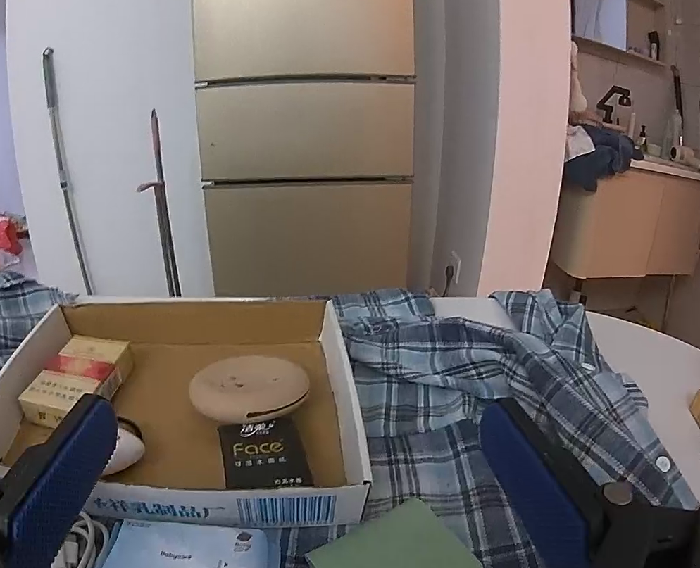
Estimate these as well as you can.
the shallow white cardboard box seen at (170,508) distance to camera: 18.6 centimetres
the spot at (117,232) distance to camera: 152.9 centimetres
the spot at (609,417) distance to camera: 22.9 centimetres
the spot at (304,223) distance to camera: 106.3 centimetres
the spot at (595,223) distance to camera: 121.4 centimetres
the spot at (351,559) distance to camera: 18.4 centimetres
